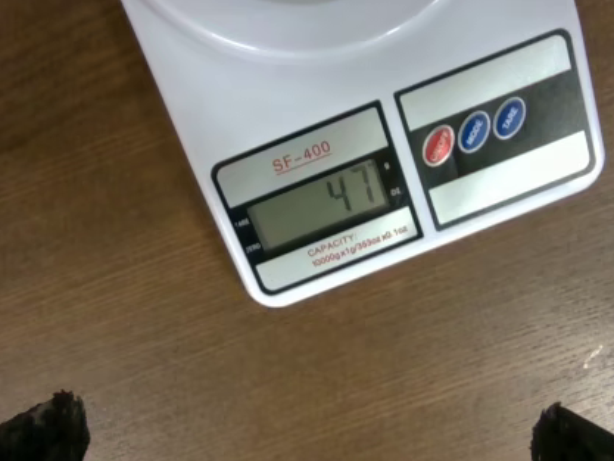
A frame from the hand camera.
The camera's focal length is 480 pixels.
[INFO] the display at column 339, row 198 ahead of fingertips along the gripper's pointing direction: 0.106m
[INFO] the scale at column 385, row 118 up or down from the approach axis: up
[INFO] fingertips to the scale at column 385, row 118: 0.123m
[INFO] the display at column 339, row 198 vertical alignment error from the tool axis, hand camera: up by 0.012m
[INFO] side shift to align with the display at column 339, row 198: right by 0.008m
